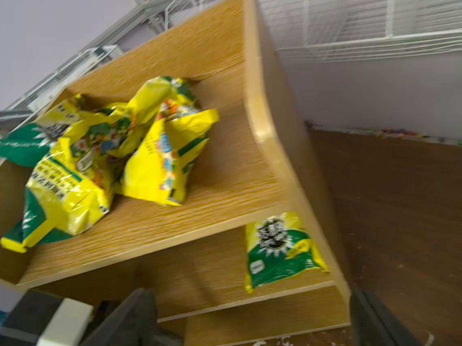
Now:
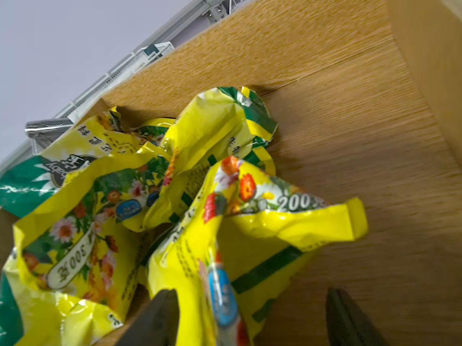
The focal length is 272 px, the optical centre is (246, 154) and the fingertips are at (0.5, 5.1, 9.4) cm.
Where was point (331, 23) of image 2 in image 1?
[229, 39]
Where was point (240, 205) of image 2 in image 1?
[172, 115]
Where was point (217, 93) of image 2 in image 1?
[159, 80]
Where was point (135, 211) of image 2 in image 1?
[112, 148]
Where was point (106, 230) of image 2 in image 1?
[96, 157]
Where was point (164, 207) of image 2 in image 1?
[130, 143]
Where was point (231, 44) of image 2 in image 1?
[167, 50]
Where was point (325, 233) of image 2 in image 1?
[205, 121]
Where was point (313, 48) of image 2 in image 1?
[221, 54]
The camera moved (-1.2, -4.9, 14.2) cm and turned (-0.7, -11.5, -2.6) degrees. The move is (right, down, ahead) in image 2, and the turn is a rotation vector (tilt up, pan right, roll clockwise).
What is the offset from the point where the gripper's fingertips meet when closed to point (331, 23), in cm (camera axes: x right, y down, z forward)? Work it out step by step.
Same point in image 1: (229, 39)
Lens distortion: small
Without the rotation = (229, 39) rotated by (0.7, 11.5, 2.6) degrees = (289, 35)
Parallax in x = 289 - 331 = -42 px
Pixels from centre = 289 - 246 = 43 px
Depth = (focal length · move right - pixels from centre · move ahead) / parallax = (272 · (-1.2) - 43 · 14.2) / (-42) = (-326.4 - 610.6) / (-42) = -937 / (-42) = 22.3 cm
Right of the camera ≈ 6.9 cm
Down from the camera ≈ -10.0 cm
From the fingertips = (right, down, depth) - fingertips = (6.9, -10.0, 22.3) - (0.5, 5.1, 9.4) = (6.4, -15.1, 12.9) cm
Between the fingers? no
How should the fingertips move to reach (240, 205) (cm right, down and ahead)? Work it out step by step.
Same point in image 1: (172, 115)
Lens distortion: small, but non-square pixels can throw off triangulation
Depth ≈ 8.5 cm
Right of the camera = (x - centre x) · depth / focal length = (240 - 246) · 8.5 / 272 = -0.2 cm
Down from the camera = (y - centre y) · depth / focal length = (205 - 154) · 8.5 / 272 = 1.6 cm
From the fingertips = (right, down, depth) - fingertips = (-0.2, 1.6, 8.5) - (0.5, 5.1, 9.4) = (-0.7, -3.5, -0.9) cm
Between the fingers? no
